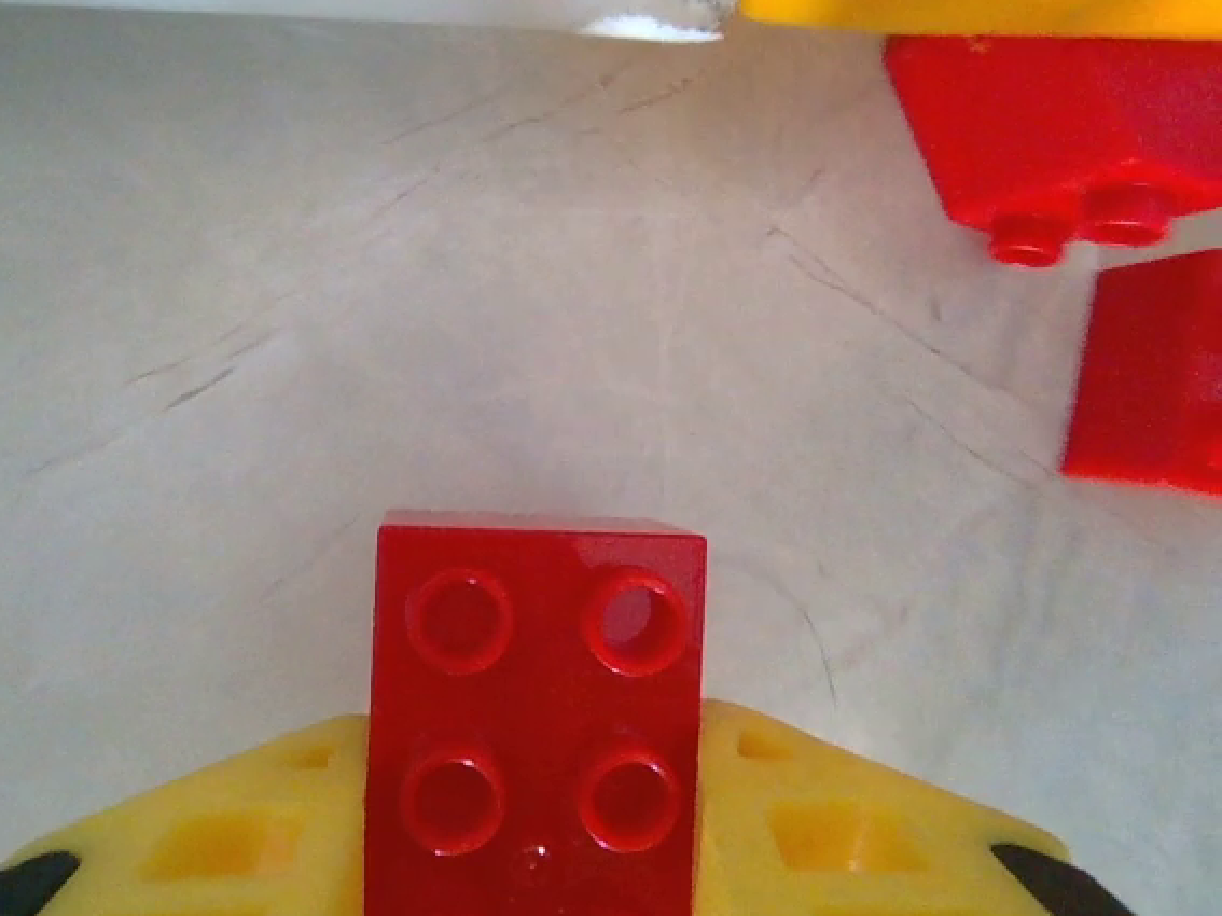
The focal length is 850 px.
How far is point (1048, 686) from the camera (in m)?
0.127
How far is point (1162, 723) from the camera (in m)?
0.130
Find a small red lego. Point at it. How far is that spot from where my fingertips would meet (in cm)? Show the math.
Where the fingertips would meet: pixel (529, 758), depth ~ 9.3 cm
Small red lego: pixel (531, 746), depth ~ 7.8 cm
Forward = object depth - fingertip depth = 7.8 - 9.3 = -1.5 cm
Right of the fingertips ~ 0.0 cm
Down from the fingertips ~ -0.7 cm
Straight-line distance = sqrt(forward**2 + right**2 + down**2) = sqrt((-1.5)**2 + 0.0**2 + (-0.7)**2) = 1.7 cm
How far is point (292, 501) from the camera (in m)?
0.112
